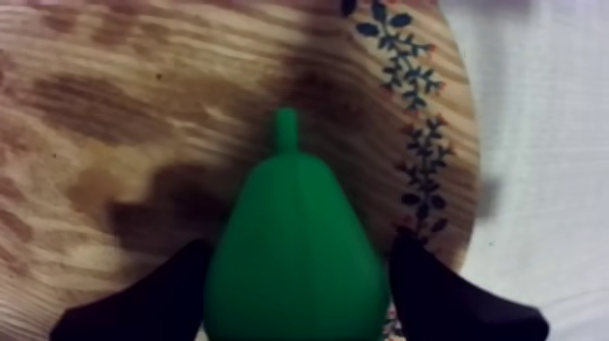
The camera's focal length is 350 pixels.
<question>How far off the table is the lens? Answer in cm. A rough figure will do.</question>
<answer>12</answer>
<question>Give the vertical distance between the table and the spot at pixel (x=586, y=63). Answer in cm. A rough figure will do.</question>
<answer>0</answer>
